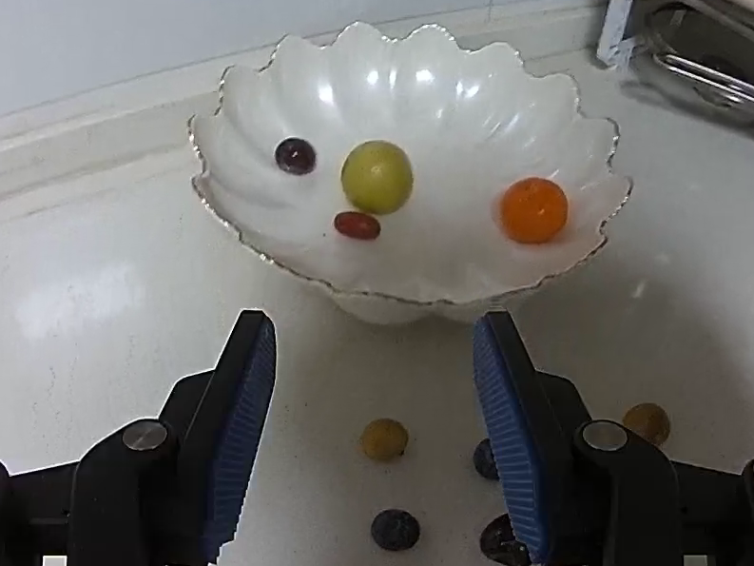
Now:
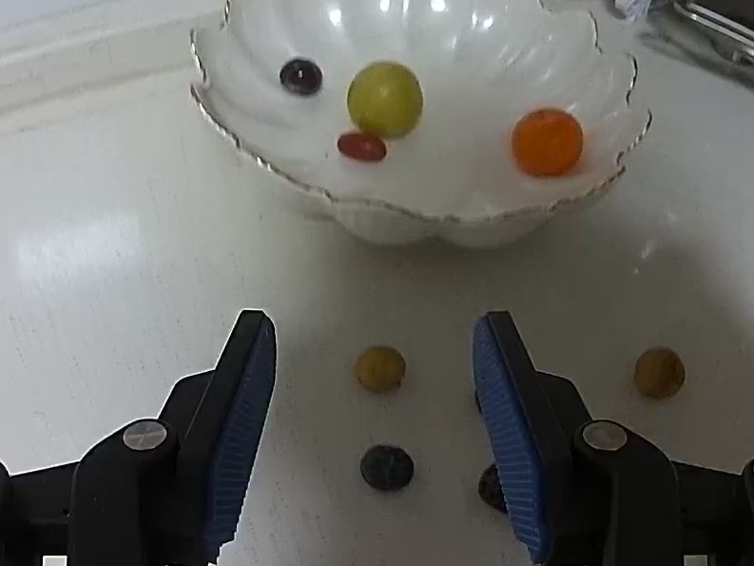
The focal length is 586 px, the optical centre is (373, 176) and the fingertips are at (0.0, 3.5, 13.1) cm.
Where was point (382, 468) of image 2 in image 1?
[391, 530]
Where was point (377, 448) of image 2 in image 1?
[384, 513]
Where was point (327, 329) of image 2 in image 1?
[330, 406]
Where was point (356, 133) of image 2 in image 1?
[351, 212]
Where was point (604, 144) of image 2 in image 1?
[587, 212]
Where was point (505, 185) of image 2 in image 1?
[495, 254]
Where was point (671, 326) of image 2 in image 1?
[658, 380]
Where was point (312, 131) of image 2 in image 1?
[308, 211]
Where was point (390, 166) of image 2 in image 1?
[384, 243]
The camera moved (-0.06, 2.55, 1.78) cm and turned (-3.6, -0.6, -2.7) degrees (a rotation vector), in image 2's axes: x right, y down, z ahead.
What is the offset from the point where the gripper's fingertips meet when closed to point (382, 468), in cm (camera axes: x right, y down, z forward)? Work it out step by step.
In image 1: (391, 530)
Lens distortion: too large to triangulate
Estimated depth ~ 22.4 cm
Right of the camera ~ 0.4 cm
Down from the camera ~ 12.2 cm
Offset = (right, down, depth) - fingertips = (0.4, 12.2, 22.4) - (0.0, 3.5, 13.1) = (0.4, 8.7, 9.3) cm
Would closing now pinch that exact spot? no
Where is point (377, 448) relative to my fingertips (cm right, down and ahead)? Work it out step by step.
In image 1: (384, 513)
Lens distortion: too large to triangulate
Estimated depth ~ 23.3 cm
Right of the camera ~ 0.1 cm
Down from the camera ~ 11.7 cm
Offset = (right, down, depth) - fingertips = (0.1, 11.7, 23.3) - (0.0, 3.5, 13.1) = (0.1, 8.2, 10.2) cm
Would closing now pinch that exact spot? no
